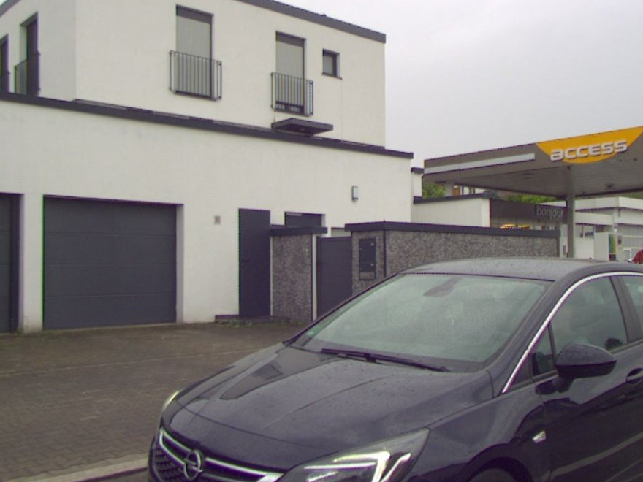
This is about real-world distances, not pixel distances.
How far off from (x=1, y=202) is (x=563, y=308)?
950cm

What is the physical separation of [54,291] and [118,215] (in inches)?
66.3

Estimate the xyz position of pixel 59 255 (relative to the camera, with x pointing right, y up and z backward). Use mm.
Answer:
(-4280, -229, -11727)

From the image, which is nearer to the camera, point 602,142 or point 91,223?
point 91,223

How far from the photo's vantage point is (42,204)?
11299 mm

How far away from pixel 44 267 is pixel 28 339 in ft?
5.83

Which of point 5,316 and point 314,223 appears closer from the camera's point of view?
point 5,316

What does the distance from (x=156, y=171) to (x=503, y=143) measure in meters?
16.6

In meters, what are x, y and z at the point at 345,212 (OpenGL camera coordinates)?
(0.52, 0.59, -15.73)

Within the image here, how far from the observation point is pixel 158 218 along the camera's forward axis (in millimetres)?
12992

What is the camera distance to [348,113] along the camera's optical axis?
74.7 ft

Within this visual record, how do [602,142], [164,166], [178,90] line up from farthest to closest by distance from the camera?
[602,142] → [178,90] → [164,166]

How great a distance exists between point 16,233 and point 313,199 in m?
6.06

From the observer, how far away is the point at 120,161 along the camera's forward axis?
1226 centimetres

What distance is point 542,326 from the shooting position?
14.7 ft

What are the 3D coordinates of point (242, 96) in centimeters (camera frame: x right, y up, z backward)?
(-219, 386, -2010)

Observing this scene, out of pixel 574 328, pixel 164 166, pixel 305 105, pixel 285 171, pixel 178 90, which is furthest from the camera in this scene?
pixel 305 105

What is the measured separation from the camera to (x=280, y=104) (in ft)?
69.3

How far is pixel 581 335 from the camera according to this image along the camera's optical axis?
426 centimetres

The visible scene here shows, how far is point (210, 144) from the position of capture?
13485mm

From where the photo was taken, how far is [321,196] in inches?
601

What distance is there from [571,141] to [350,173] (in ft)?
37.6

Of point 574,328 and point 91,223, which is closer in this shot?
point 574,328
